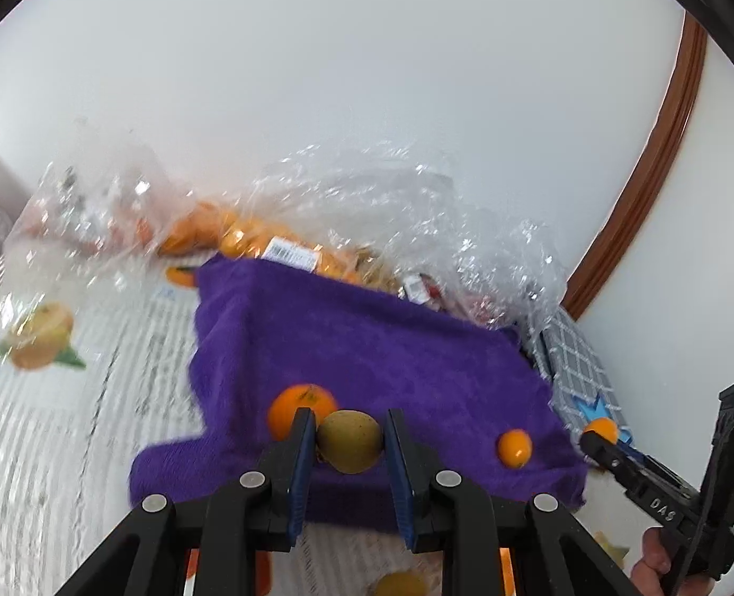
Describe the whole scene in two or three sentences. A purple towel lies on a light, fruit-patterned tablecloth, with orange round fruits on it and clear plastic bags of more items behind it. Dark gripper jaws in the foreground are at a yellowish round fruit, and a hand at the right holds another gripper near an orange fruit. A plain pale wall and a strip of brown wood are in the background.
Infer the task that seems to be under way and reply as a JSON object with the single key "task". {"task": "moving round fruits on or around a purple towel with grippers"}
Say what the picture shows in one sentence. A gripper's jaws are at a yellowish round fruit in front of a purple towel with orange fruits on it, with clear plastic bags behind.
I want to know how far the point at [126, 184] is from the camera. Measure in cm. roughly 21.5 cm
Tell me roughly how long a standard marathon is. About 42.2 kilometres
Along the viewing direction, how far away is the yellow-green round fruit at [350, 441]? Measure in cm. roughly 10.6 cm
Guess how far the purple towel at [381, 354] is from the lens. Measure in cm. roughly 30.6 cm
